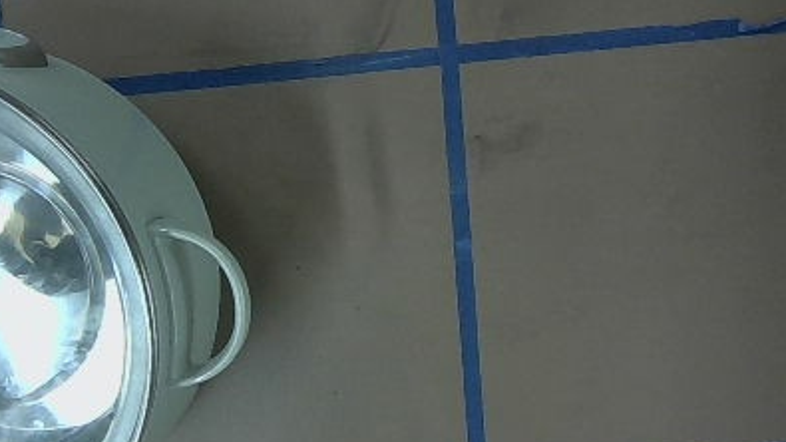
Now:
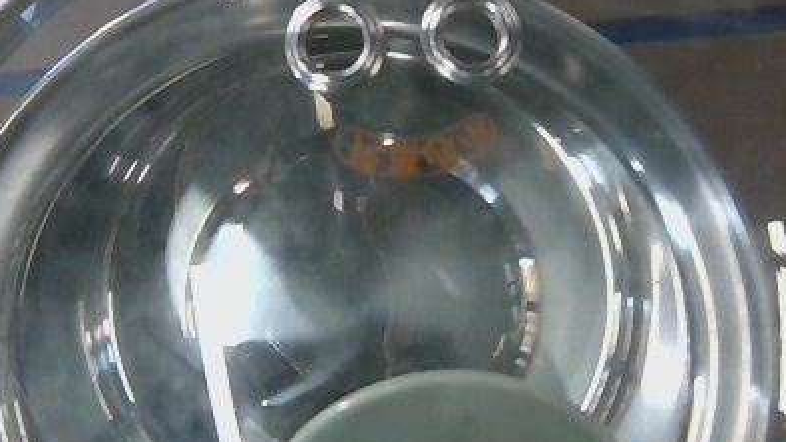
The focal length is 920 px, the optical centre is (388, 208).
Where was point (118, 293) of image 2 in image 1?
out of view
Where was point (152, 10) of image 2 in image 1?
out of view
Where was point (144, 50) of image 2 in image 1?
out of view
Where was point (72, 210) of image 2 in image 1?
out of view
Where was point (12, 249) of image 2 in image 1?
out of view
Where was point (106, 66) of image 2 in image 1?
out of view
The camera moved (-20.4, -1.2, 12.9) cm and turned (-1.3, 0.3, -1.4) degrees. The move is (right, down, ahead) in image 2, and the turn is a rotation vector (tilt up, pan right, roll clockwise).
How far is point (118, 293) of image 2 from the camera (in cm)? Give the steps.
In image 1: out of view, so can't triangulate
Depth by eye ≈ 24.6 cm
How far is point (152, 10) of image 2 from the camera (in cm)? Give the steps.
In image 1: out of view, so can't triangulate
Depth by eye ≈ 20.4 cm
